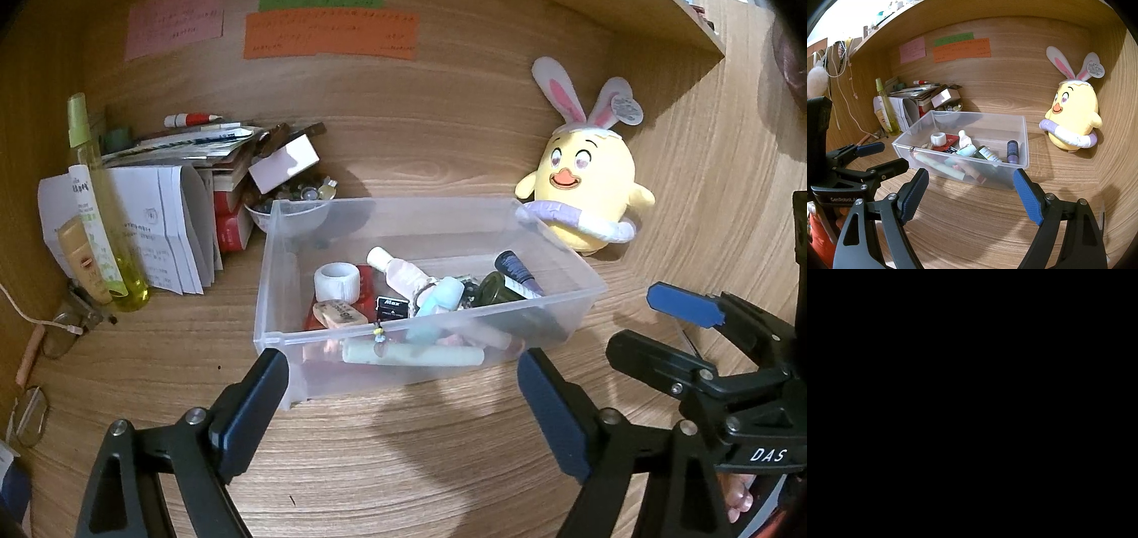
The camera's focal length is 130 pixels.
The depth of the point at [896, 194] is 7 centimeters.
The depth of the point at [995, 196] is 21 centimeters.
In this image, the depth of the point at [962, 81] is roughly 41 centimeters.
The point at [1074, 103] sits 20 centimeters from the camera.
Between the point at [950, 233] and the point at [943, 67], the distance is 47 centimeters.
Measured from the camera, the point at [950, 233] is 15 centimeters away.
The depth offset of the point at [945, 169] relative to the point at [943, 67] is -17 centimeters.
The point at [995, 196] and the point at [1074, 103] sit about 25 centimeters from each other.
